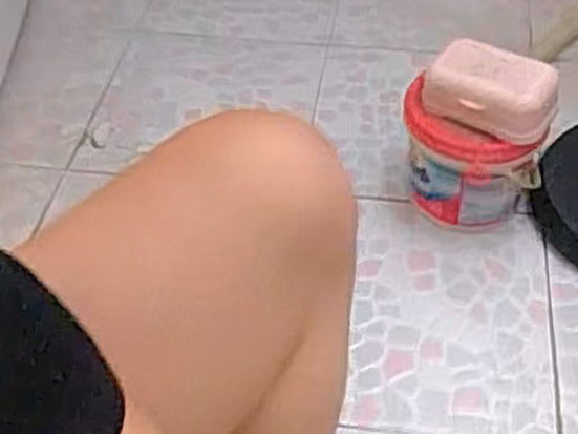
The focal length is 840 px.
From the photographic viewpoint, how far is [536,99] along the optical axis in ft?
2.735

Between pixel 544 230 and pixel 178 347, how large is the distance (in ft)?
2.088

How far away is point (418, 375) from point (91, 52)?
0.656 m

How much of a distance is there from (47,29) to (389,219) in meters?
0.581

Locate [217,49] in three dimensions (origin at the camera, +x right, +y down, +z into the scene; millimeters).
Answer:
(-102, -239, 1179)

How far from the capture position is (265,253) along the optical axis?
0.395 metres

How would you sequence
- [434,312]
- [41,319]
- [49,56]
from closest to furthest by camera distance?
[41,319] < [434,312] < [49,56]

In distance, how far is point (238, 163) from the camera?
0.389 m

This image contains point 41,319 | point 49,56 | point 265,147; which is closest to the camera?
point 41,319

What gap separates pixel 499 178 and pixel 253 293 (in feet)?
1.836

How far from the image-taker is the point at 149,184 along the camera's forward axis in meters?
0.395

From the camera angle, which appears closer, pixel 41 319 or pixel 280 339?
pixel 41 319

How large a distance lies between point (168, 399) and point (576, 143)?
0.720m

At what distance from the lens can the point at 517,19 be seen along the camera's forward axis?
4.117 ft

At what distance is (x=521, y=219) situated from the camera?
953 millimetres

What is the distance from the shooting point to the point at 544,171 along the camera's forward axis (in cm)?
99.0

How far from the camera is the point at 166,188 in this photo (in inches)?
15.48

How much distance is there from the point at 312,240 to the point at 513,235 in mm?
605

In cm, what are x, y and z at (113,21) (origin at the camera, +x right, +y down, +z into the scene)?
(-26.1, -29.2, 123.3)

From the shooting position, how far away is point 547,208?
94.8 centimetres

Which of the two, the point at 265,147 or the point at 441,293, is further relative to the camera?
the point at 441,293

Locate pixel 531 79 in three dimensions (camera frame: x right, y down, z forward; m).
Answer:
(0.244, -0.139, 0.832)
